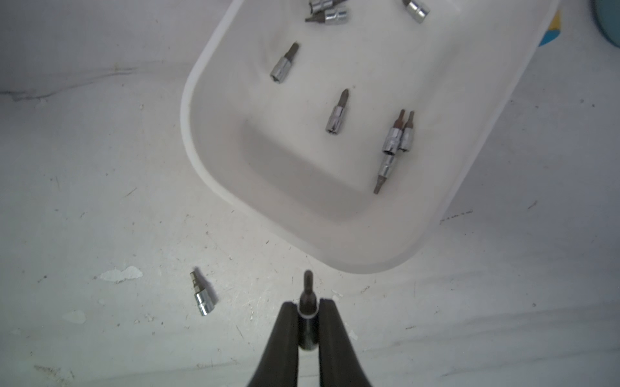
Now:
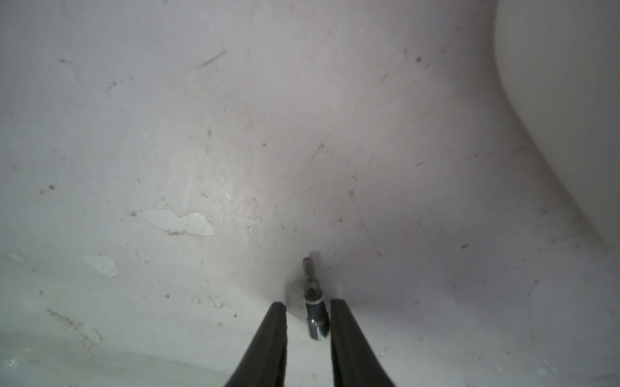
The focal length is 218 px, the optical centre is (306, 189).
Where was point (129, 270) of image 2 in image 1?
[93, 315]
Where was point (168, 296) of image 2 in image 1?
[118, 324]
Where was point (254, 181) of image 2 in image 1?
[159, 240]
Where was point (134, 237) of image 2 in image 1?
[96, 291]
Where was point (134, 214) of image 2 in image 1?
[95, 277]
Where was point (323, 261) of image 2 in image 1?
[201, 271]
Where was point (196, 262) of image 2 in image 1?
[134, 295]
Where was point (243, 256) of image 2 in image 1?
[160, 283]
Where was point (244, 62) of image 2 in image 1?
[145, 190]
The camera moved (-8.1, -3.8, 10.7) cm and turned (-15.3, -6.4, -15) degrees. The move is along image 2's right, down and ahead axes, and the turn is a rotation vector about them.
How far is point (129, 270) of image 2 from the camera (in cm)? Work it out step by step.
Match in image 1: (93, 315)
Lens distortion: small, but non-square pixels can throw off triangulation
Depth ≈ 10.5 cm
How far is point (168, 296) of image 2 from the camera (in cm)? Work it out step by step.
Match in image 1: (118, 324)
Lens distortion: small, but non-square pixels can throw off triangulation
Depth ≈ 10.7 cm
